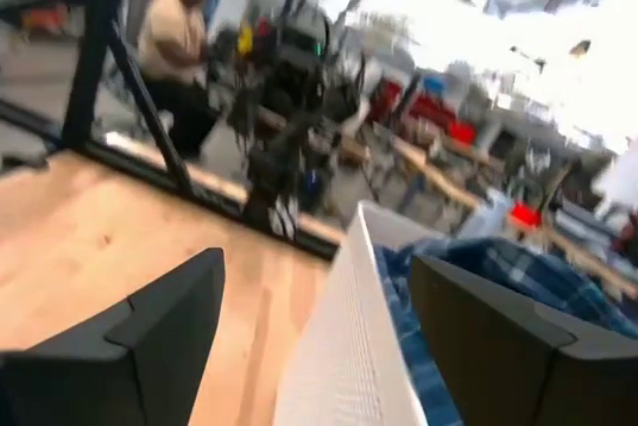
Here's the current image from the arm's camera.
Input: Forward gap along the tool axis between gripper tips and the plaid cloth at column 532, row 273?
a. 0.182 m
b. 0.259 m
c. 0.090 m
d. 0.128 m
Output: c
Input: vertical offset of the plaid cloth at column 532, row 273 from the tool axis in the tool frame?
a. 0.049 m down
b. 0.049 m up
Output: a
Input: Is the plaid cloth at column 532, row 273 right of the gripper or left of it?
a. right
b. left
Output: a
